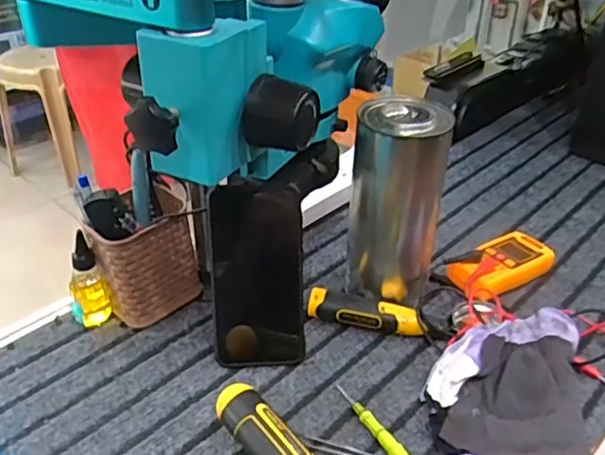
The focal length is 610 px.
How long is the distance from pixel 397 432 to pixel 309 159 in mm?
256

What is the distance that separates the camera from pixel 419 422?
1.664ft

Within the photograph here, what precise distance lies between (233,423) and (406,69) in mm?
1876

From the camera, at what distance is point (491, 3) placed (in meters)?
2.006

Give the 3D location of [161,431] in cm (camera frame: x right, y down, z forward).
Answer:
(-11.6, 16.7, 49.8)

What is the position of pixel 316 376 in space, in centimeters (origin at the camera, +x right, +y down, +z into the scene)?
(1.3, 13.4, 54.7)

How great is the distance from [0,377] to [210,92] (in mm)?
334

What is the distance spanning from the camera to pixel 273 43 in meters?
0.497

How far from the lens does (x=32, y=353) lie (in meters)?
0.566

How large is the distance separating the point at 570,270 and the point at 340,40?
37.4cm

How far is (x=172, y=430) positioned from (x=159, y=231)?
0.174m

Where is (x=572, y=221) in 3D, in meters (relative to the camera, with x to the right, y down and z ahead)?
(0.339, -0.007, 0.766)

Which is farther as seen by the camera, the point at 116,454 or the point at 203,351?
the point at 203,351

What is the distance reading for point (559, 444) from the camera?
1.521ft

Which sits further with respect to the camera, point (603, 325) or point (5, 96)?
point (5, 96)

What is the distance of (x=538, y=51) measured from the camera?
1055mm

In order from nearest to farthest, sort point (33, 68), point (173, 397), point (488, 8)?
point (173, 397) → point (488, 8) → point (33, 68)

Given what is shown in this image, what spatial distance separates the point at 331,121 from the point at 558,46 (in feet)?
2.485

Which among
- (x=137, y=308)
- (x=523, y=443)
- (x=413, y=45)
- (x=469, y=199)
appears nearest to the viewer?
(x=523, y=443)

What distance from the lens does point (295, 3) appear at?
1.630 feet

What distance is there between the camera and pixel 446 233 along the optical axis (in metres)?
0.743

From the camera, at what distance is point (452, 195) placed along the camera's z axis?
813mm

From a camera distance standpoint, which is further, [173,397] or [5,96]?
[5,96]
